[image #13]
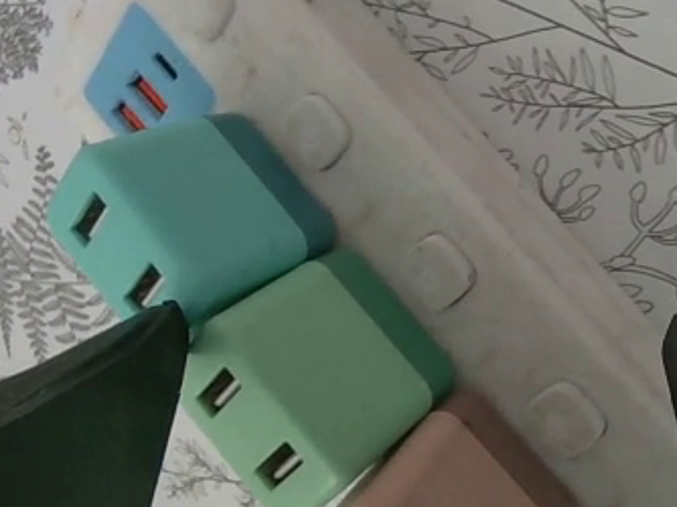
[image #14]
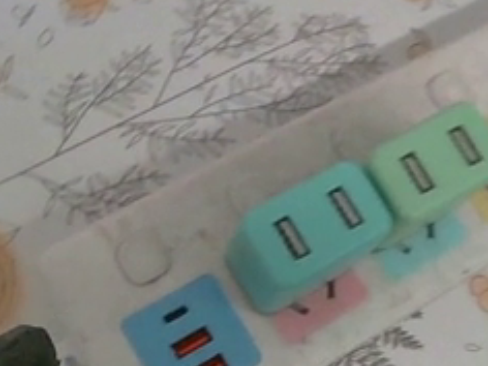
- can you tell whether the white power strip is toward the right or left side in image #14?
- Left
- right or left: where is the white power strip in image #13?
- Right
